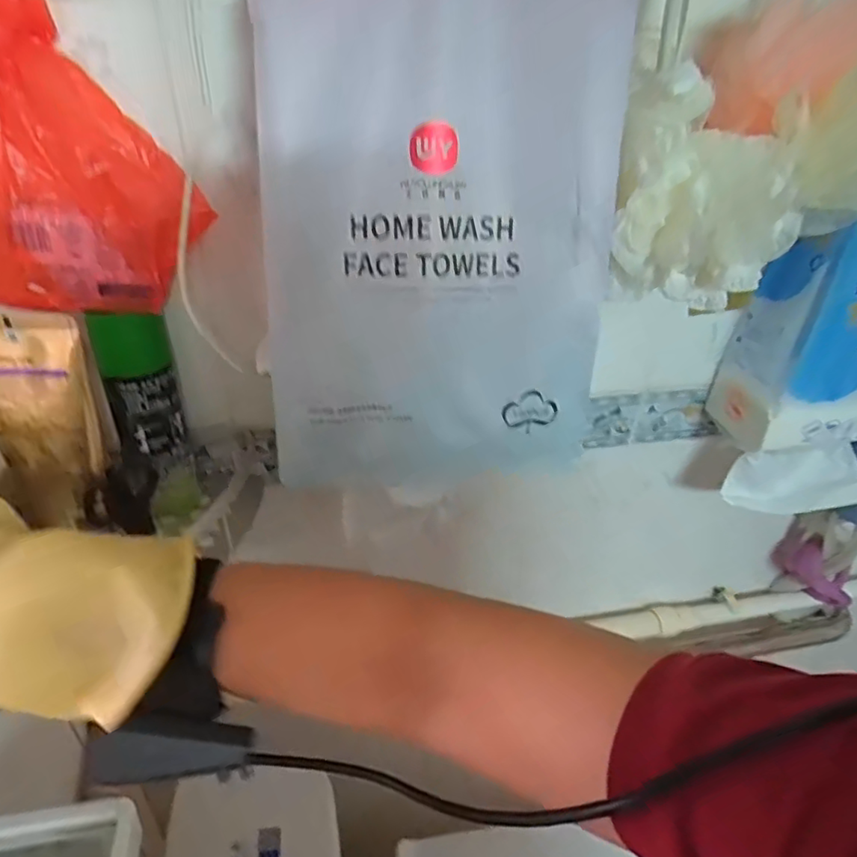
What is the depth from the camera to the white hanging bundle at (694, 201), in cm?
36.5
